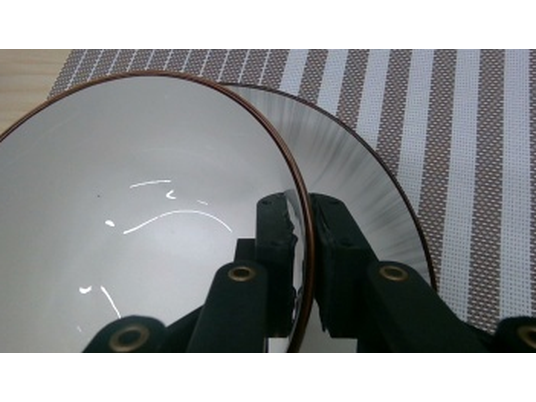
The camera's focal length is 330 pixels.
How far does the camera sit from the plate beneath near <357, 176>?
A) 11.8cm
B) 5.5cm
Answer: A
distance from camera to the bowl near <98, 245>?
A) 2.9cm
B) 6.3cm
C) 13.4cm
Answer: C
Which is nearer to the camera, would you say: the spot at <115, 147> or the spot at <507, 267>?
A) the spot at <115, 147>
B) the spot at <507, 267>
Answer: A
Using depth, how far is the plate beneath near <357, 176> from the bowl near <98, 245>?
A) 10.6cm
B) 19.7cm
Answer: A
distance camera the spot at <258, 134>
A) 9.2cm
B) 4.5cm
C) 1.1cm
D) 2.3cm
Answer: A
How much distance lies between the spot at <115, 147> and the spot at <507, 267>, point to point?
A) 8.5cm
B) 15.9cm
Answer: B
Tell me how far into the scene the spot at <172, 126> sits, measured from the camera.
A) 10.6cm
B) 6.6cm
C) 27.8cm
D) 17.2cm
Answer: A
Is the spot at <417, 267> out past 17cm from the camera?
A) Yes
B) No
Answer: B
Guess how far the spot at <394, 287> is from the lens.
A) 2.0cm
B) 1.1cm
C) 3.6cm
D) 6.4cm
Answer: D
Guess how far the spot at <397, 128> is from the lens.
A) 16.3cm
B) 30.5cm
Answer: A
